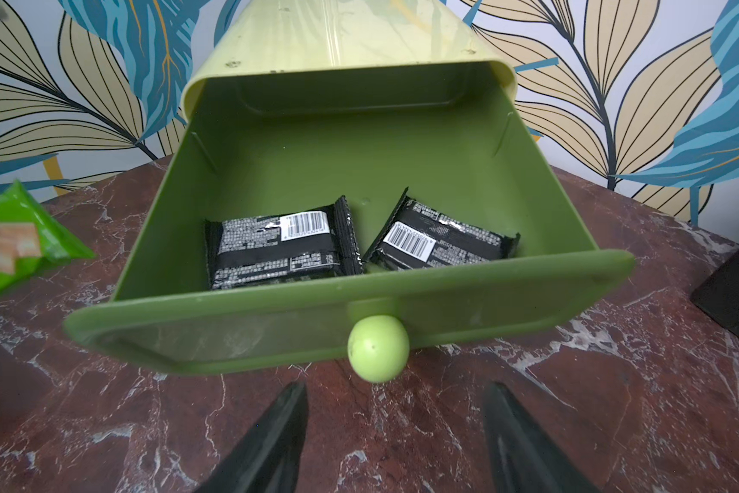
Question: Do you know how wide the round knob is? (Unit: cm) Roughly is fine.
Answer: about 2cm

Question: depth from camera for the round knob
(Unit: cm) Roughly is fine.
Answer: about 10cm

